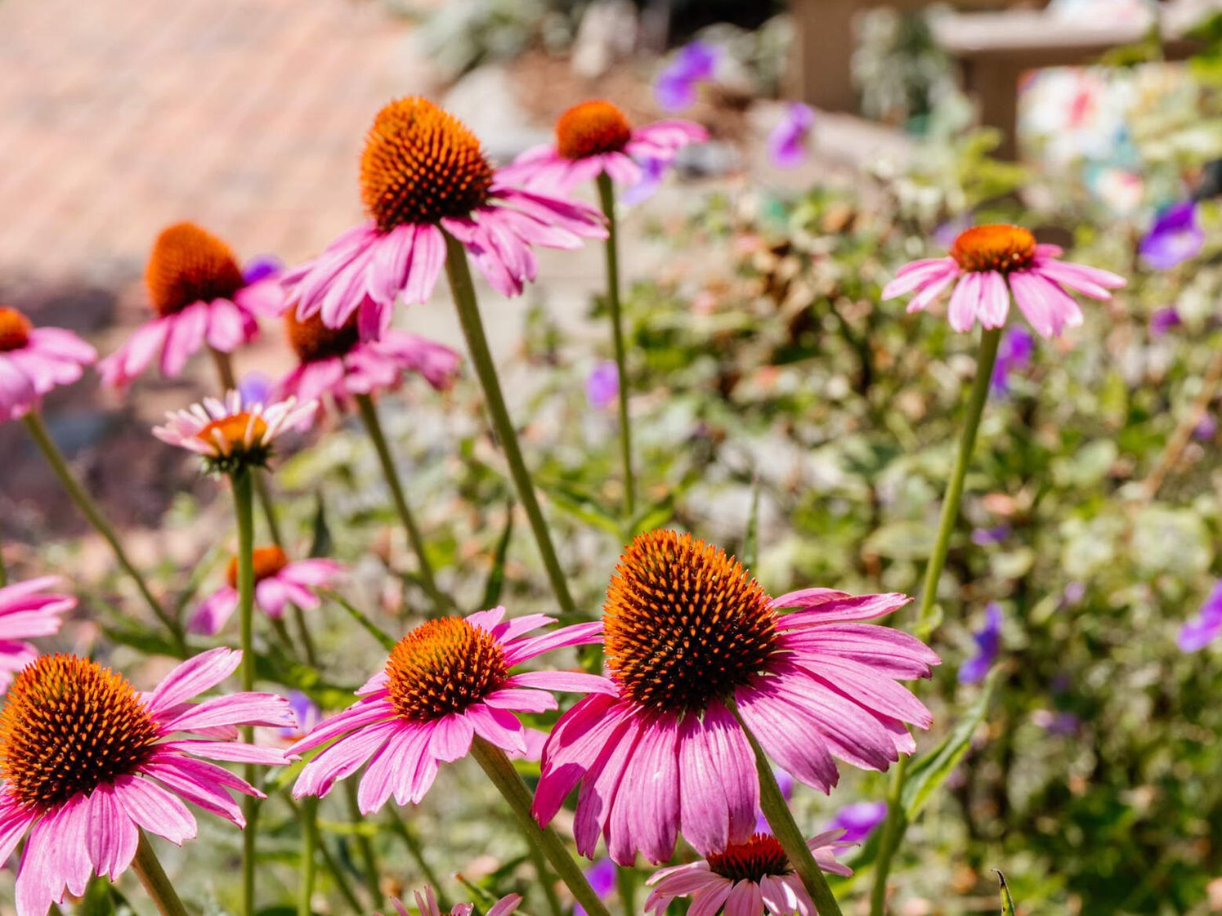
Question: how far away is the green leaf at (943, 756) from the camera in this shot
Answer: ~0.598 metres

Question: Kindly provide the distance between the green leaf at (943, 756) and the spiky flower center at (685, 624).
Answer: ~0.136 metres

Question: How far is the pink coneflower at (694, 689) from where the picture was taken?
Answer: ~0.490 metres

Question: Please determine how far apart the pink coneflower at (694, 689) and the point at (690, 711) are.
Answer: ~0.005 metres

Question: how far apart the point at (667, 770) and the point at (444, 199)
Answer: ~0.183 metres

